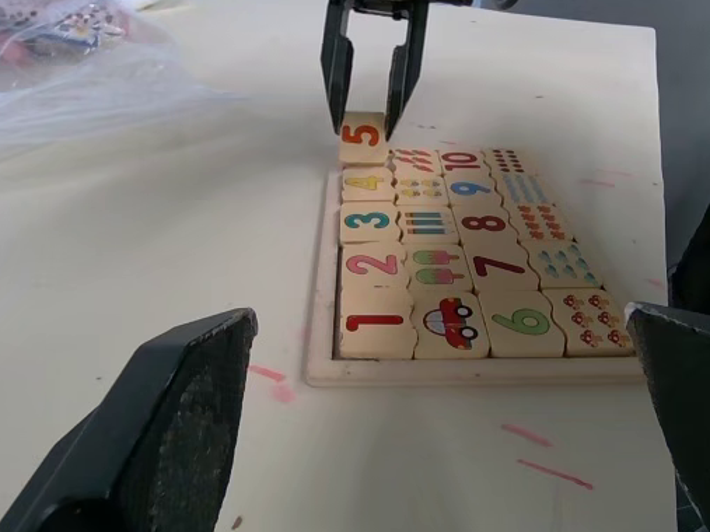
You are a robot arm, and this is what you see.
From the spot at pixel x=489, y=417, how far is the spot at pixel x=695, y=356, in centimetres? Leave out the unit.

10.5

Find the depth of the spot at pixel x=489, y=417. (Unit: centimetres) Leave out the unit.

17.8

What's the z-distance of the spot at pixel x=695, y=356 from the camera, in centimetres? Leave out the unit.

7.9

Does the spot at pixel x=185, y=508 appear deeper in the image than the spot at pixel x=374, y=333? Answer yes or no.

No

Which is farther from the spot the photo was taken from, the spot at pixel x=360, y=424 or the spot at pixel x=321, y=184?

spot at pixel x=321, y=184

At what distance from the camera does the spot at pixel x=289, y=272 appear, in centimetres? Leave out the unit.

24.2

